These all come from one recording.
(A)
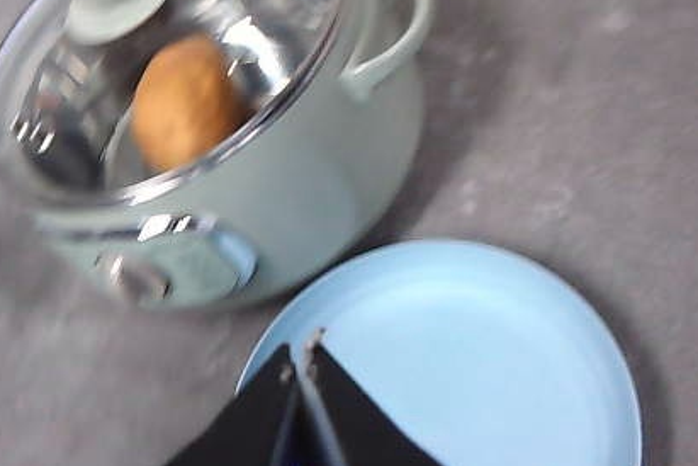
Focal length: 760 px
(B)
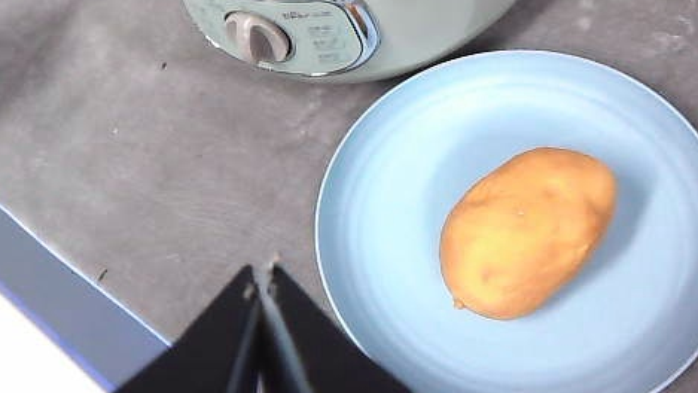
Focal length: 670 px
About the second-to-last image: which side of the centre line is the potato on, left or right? left
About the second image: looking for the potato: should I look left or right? right
